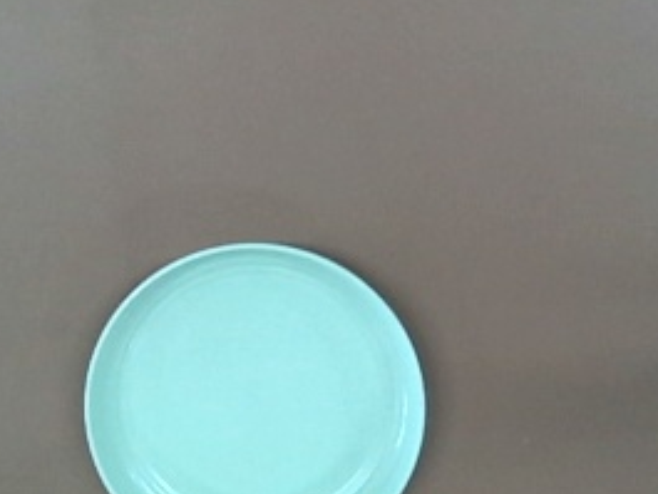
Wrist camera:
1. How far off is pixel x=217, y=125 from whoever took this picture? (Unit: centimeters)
Looks like 55.8 cm.
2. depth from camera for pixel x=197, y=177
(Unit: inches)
Somewhere near 22.1 in.
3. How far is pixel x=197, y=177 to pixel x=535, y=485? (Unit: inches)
Around 10.9 in, point to point.
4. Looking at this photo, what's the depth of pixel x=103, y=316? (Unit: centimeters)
It's roughly 57.6 cm from the lens.
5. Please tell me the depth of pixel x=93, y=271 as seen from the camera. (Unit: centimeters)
Close to 57.1 cm.
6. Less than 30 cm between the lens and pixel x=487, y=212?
no
